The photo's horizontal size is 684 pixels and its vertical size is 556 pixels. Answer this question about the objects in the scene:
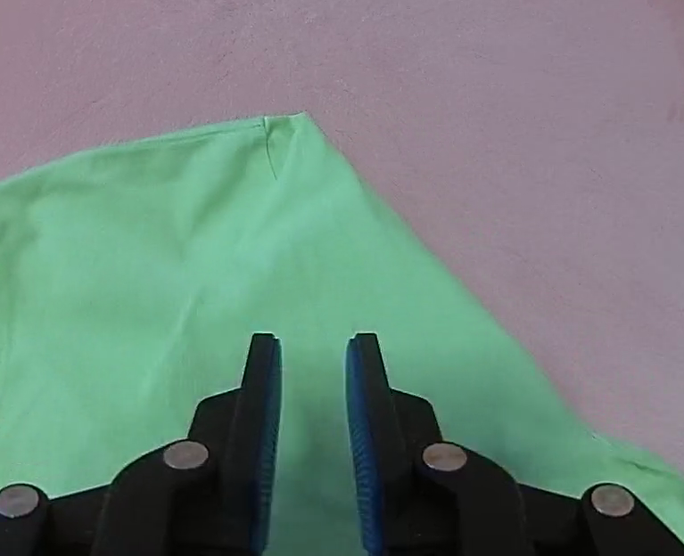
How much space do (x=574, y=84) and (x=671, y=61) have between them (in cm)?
13.8

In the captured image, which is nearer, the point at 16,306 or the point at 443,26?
the point at 16,306

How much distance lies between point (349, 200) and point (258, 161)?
1.81 inches

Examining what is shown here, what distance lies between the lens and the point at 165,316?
0.222 metres

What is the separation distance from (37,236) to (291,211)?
0.384 ft

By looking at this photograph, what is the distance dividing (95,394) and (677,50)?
0.497 metres

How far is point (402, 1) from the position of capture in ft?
1.044

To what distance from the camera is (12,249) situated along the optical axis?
21.3 cm

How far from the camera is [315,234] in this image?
244 mm

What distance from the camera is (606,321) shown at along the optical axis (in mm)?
275

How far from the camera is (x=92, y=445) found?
19.7 centimetres

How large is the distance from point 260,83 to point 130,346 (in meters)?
0.150

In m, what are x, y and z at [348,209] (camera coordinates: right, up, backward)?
(0.003, 0.031, -0.250)

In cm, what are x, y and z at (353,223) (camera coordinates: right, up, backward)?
(0.5, 2.5, -24.9)

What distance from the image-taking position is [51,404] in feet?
0.652

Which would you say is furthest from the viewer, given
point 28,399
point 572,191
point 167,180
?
point 572,191

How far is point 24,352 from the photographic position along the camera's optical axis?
0.664 feet

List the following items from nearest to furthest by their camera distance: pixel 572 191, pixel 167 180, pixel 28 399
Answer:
1. pixel 28 399
2. pixel 167 180
3. pixel 572 191

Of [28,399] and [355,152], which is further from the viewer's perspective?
[355,152]

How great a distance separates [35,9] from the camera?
25.2 cm

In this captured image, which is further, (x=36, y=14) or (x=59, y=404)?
(x=36, y=14)

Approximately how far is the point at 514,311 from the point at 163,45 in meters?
0.230

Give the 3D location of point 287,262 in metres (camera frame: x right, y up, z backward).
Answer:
(-0.024, 0.007, -0.238)
